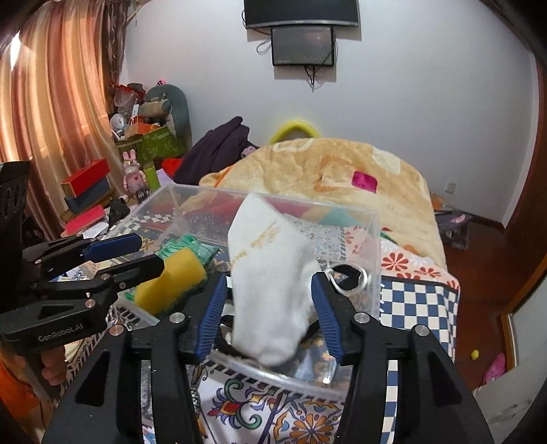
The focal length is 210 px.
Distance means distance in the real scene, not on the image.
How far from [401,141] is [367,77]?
19.62 inches

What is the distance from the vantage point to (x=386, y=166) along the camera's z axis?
2.031ft

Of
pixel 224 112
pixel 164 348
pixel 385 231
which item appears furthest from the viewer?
pixel 224 112

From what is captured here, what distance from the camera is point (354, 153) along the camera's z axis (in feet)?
2.121

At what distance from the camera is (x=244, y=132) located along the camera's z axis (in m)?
0.898

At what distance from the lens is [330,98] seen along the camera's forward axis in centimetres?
117.0

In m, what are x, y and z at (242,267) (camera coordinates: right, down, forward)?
(-0.018, 0.029, 0.149)

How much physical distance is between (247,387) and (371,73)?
60.26 inches

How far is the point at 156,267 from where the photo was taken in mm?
138

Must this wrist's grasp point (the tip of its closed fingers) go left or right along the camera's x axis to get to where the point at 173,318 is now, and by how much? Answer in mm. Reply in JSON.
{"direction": "left", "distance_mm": 40}

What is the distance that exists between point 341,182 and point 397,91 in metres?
1.029

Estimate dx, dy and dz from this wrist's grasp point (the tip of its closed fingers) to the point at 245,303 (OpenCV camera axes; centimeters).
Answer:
(-1.5, 1.4, 0.3)

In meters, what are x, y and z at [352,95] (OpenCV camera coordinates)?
(0.553, -0.853, 1.101)

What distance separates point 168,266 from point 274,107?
1.457 metres

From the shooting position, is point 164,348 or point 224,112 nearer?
point 164,348

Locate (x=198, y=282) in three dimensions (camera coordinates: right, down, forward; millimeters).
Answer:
(-59, 48, 170)

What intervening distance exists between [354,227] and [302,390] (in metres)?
0.154

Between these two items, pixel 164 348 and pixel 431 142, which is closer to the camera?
pixel 164 348

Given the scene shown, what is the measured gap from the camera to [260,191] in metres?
0.651

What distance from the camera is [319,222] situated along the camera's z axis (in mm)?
204

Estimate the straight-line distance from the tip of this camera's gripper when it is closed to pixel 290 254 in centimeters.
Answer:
3.5

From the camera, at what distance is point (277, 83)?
1.204 meters

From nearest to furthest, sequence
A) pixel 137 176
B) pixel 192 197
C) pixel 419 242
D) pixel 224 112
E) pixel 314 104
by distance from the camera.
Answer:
pixel 192 197, pixel 419 242, pixel 137 176, pixel 314 104, pixel 224 112

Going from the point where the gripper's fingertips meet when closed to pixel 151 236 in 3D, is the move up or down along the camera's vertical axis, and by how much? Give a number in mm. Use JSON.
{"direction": "up", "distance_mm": 24}

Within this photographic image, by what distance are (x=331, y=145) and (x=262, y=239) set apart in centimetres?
63.5

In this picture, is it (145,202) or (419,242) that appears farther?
(419,242)

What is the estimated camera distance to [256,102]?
4.379 feet
